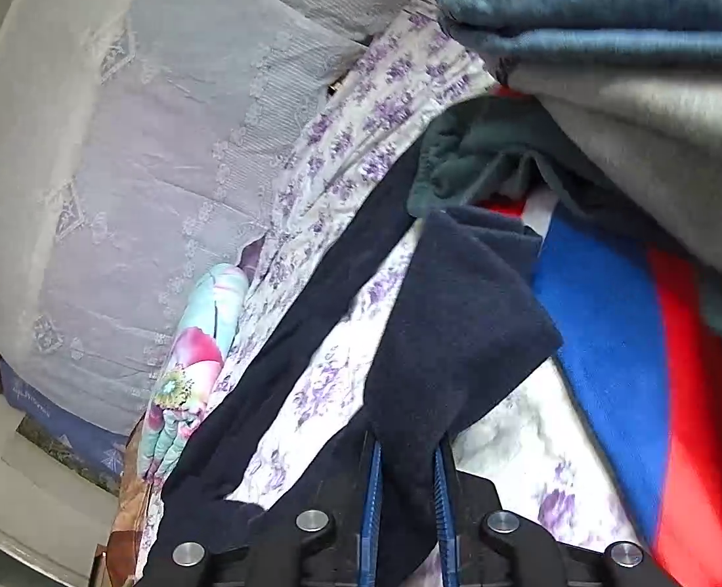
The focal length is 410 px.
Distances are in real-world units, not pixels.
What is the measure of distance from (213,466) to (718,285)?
51.5cm

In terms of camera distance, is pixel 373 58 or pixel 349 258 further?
pixel 373 58

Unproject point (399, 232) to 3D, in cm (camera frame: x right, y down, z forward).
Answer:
(3.4, -5.5, 36.0)

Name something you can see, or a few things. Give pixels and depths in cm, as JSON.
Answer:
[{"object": "pants", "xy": [274, 355], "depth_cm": 43.3}]

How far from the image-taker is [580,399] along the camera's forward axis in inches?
4.48

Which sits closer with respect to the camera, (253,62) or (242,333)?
(253,62)

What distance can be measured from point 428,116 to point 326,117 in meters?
0.258

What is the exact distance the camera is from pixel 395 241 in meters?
0.358

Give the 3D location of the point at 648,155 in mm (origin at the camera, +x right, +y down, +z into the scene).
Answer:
(91, -49, 102)

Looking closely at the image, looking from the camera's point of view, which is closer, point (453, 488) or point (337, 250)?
point (453, 488)

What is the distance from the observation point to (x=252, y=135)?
30.19 inches

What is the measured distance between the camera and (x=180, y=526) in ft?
1.421

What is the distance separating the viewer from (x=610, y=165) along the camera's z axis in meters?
0.124

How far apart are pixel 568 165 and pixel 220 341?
75.7 centimetres

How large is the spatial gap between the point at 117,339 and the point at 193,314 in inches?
17.98

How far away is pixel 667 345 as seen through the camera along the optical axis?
9.6cm

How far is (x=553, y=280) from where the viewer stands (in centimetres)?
15.8

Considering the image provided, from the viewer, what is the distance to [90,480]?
155.6 centimetres
